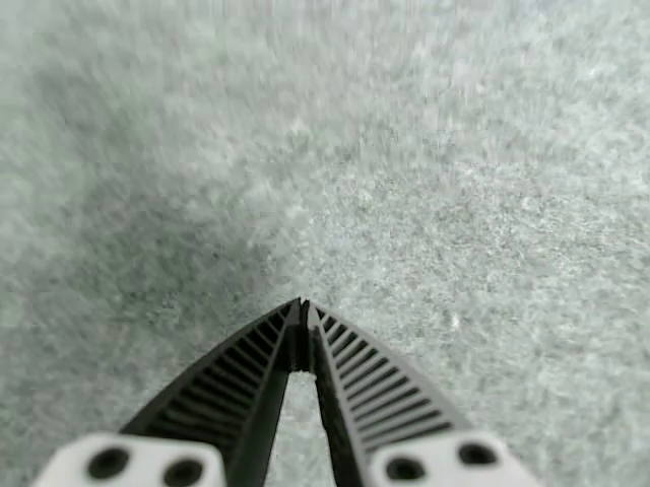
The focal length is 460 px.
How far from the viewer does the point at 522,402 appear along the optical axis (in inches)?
6.47

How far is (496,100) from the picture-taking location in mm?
201

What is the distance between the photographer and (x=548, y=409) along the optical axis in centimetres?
16.4

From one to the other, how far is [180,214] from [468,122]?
0.13 meters

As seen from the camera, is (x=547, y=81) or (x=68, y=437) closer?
(x=68, y=437)

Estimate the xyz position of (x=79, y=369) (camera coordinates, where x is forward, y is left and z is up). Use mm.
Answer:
(162, 86, -44)

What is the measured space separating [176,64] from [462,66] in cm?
12.6

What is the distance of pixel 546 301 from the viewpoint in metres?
0.18

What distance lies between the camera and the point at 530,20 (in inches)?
8.46

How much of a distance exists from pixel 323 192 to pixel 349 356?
0.10 metres

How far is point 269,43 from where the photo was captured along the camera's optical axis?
20.5 cm

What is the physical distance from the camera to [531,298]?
6.91 inches

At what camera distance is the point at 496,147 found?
19.4cm

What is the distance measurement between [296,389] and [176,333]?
0.05 meters

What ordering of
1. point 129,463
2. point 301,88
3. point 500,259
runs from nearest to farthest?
point 129,463
point 500,259
point 301,88

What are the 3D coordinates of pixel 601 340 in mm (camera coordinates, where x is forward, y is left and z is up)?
(173, -104, -36)

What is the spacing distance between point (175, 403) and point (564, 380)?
14.2 centimetres

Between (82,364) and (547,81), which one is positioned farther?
(547,81)

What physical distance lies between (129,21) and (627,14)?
23.3cm

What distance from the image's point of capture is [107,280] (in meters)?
0.17

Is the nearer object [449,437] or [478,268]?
[449,437]

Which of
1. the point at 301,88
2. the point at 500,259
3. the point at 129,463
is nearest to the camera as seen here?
the point at 129,463

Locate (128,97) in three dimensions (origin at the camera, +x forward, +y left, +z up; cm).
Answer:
(19.4, 8.2, 6.2)
